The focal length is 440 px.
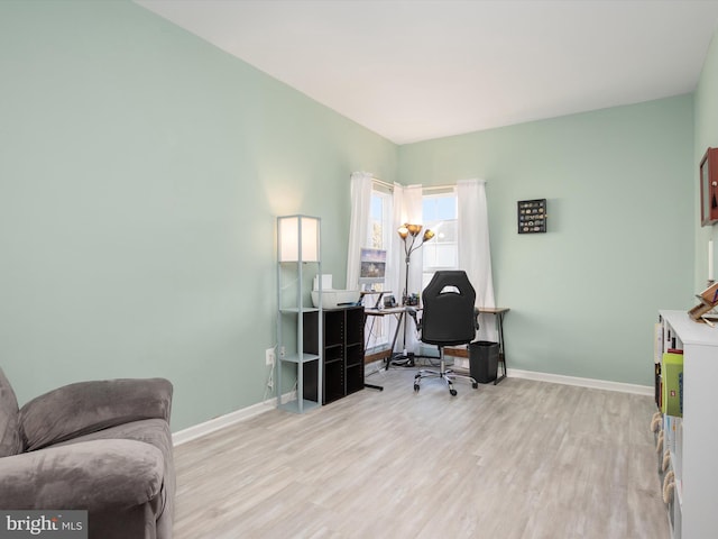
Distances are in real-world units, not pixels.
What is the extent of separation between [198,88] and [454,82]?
83.7 inches

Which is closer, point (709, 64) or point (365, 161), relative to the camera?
point (709, 64)

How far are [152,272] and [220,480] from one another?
1.33 metres

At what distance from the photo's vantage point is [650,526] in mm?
2012

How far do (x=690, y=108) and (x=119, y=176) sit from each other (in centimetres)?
477

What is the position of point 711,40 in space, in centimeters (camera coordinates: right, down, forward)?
(249, -161, 310)

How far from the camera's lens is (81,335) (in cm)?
245

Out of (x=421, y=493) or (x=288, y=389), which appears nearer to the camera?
(x=421, y=493)

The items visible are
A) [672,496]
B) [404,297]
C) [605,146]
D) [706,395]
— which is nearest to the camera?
[706,395]

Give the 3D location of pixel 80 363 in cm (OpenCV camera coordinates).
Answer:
(-155, 52, 244)

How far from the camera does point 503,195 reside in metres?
4.96

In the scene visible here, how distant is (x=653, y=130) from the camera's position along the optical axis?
13.7 feet

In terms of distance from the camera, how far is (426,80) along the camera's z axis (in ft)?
12.4

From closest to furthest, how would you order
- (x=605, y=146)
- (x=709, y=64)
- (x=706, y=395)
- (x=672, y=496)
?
1. (x=706, y=395)
2. (x=672, y=496)
3. (x=709, y=64)
4. (x=605, y=146)

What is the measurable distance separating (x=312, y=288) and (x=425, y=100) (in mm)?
2105

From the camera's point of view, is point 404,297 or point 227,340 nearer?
point 227,340

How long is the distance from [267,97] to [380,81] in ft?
3.23

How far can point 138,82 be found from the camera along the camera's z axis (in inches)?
108

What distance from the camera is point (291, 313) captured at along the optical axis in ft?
12.9

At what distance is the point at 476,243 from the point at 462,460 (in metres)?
2.79

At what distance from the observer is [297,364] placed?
3.93m

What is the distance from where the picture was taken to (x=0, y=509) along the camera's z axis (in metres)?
1.20

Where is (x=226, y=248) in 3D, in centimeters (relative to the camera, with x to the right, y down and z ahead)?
(-100, -16, 331)
